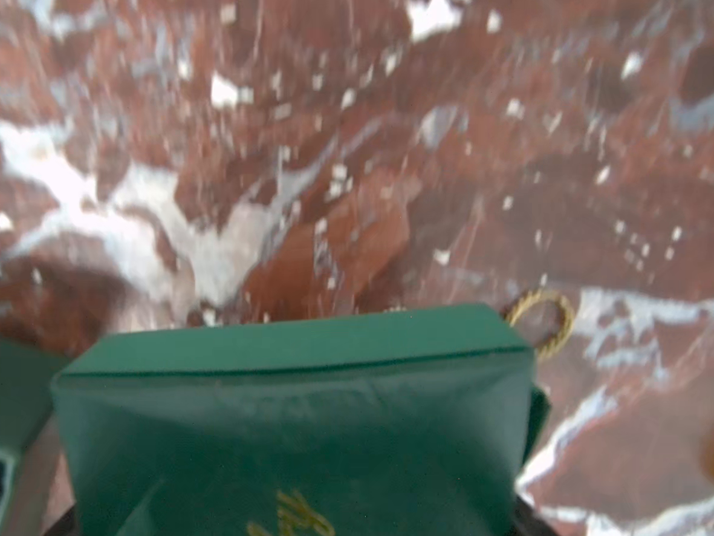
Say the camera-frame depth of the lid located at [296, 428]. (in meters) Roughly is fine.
0.07 meters
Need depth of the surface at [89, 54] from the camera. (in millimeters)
81 millimeters
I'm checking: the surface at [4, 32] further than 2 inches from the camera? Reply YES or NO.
YES
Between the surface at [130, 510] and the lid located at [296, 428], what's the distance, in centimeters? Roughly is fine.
4 centimeters
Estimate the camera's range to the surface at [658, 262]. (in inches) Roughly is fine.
5 inches
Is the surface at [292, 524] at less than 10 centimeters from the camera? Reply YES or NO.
YES
